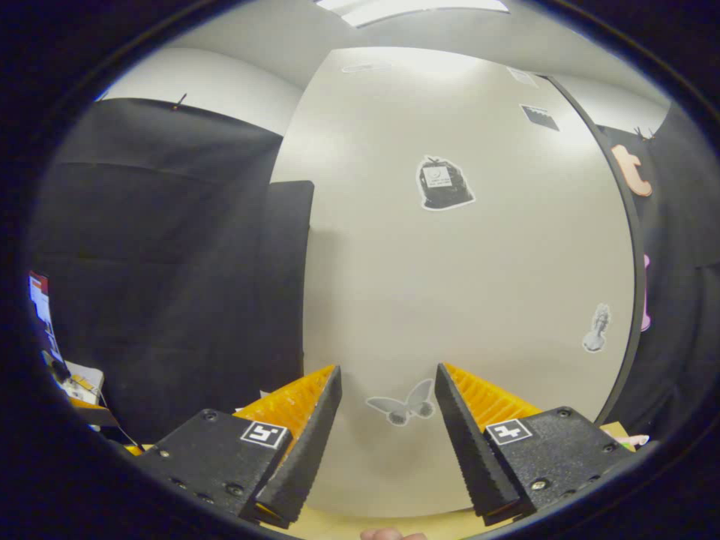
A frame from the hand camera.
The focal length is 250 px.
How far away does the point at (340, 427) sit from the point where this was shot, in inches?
5.7
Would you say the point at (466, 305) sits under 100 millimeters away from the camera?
No.
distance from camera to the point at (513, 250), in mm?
142
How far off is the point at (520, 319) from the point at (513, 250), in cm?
5.5
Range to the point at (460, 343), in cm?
14.0
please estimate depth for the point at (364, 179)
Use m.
0.170
